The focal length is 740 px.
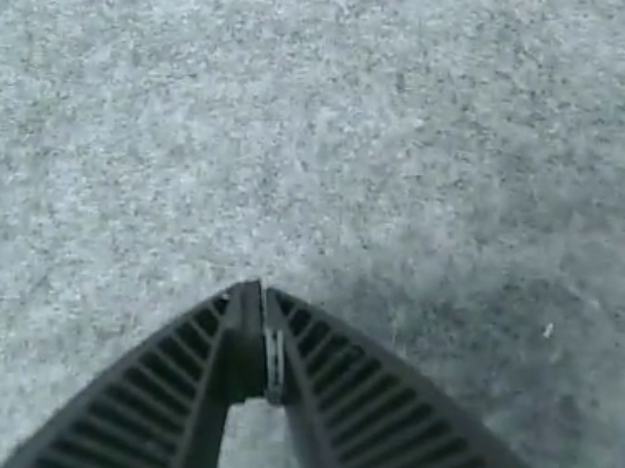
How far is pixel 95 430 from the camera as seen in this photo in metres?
0.09

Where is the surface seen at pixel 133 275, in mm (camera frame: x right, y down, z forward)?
(-44, 10, 182)

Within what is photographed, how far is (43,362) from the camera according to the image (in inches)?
6.89

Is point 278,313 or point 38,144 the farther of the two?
point 38,144

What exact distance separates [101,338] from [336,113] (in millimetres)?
82

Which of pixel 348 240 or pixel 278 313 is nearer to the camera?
pixel 278 313

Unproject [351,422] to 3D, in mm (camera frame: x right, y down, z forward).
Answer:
(5, 23, 96)

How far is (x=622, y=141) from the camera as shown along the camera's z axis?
0.19 m

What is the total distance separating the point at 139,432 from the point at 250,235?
9.7cm

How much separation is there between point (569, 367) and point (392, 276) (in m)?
0.04

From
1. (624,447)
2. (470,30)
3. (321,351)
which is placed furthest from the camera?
(470,30)

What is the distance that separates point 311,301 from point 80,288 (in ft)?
0.18

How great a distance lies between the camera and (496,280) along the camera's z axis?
0.18 meters

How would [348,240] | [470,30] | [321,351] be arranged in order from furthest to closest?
[470,30], [348,240], [321,351]

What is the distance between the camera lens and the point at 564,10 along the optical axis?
0.682 ft

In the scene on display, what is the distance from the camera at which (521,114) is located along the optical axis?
19.5 centimetres

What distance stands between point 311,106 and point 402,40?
33mm

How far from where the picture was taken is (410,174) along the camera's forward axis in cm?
19.0

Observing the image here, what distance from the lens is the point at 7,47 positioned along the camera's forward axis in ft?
0.69

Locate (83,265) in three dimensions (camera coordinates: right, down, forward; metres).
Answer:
(-0.056, 0.008, 0.184)

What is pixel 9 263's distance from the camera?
18.5cm

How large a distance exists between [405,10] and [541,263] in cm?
8.2
